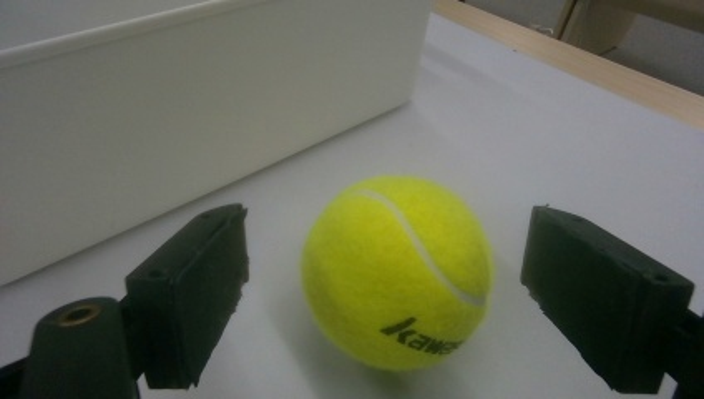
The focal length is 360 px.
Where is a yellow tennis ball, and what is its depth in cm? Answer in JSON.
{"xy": [397, 261], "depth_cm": 10.0}
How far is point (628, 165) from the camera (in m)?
0.215
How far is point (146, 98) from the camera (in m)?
0.143
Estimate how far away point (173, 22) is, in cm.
13.1
